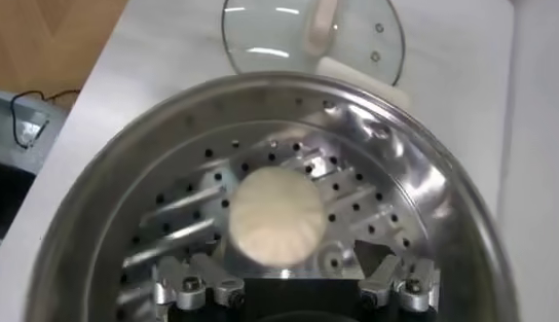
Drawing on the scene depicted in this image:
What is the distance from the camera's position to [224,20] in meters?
0.49

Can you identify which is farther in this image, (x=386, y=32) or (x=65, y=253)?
(x=386, y=32)

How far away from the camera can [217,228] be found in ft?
0.90

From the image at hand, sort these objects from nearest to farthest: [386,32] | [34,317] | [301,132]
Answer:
[34,317] → [301,132] → [386,32]

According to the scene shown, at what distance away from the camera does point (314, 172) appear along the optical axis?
0.938 ft

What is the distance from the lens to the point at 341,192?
283 millimetres

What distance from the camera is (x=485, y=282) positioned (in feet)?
0.73

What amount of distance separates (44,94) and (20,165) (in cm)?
39.0

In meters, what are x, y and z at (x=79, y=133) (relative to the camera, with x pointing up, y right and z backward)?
(0.035, -0.251, -0.417)

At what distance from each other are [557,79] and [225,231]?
50.4cm

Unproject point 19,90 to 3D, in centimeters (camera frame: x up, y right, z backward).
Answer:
(24.2, -89.1, -113.2)

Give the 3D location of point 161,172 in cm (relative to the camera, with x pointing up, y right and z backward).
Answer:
(-0.9, -9.2, -26.2)

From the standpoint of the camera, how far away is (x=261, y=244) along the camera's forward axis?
0.24 meters

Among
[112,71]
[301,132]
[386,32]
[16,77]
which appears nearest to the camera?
[301,132]

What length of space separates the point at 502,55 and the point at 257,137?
1.668 feet

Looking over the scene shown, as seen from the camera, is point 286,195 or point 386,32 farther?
point 386,32

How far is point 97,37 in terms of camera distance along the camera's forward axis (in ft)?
4.02

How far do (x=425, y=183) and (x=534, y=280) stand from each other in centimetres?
27.5

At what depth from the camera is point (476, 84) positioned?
21.26 inches

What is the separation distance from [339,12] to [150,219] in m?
0.43

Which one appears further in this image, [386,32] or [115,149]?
[386,32]

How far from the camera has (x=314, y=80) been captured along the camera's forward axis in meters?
0.25

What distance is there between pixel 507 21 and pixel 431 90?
22.1 cm
